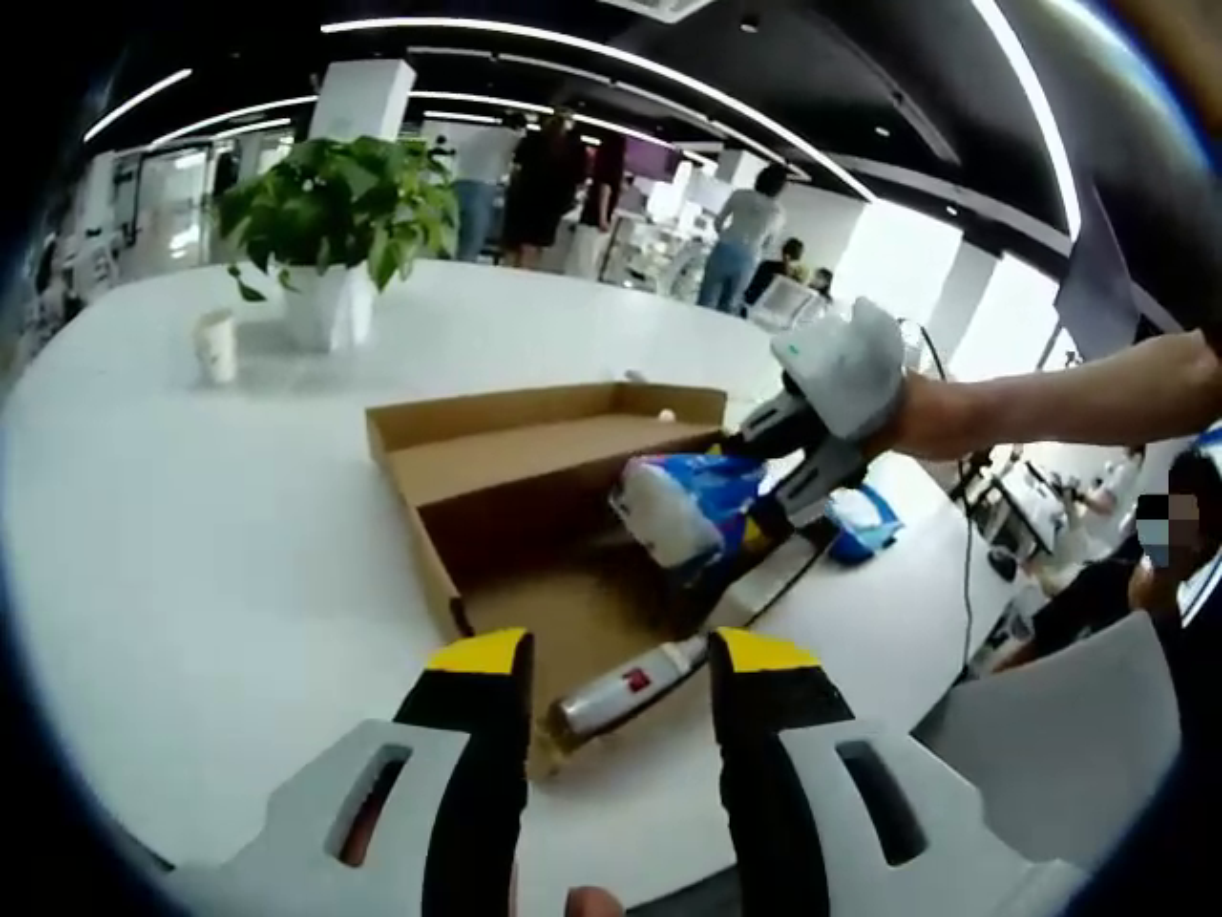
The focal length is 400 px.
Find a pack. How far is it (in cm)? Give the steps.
Position in the image: (686, 507)
Edge pixels: (619, 484), (743, 529)
Size in the image = √((743 - 619)² + (529 - 484)²) = 132 px
Actual size ≈ 9.1 cm
Distance = focal length × actual size / size in the image = 400 × 9.1 / 132 = 27.6 cm
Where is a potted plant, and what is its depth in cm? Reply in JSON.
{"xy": [329, 211], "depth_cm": 29.5}
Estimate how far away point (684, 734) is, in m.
0.22
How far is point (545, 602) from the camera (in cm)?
27.4
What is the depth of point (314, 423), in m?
0.33
